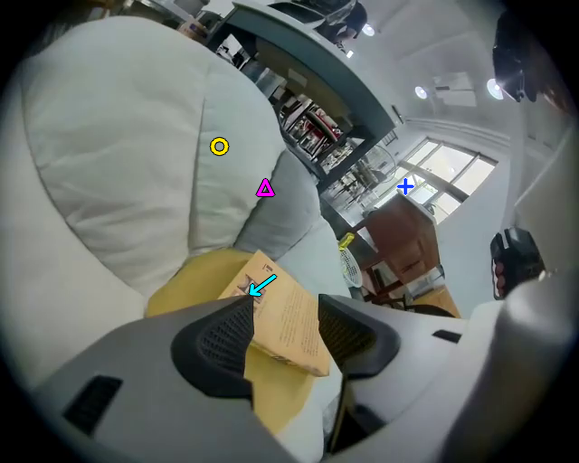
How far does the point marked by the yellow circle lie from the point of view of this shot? 0.177m, roughly.
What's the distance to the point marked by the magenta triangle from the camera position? Estimated at 0.302m.
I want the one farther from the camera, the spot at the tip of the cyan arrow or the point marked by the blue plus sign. The point marked by the blue plus sign is further.
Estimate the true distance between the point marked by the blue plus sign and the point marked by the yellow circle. I get 5.756m.
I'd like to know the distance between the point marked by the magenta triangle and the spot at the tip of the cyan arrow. Estimated: 0.222m.
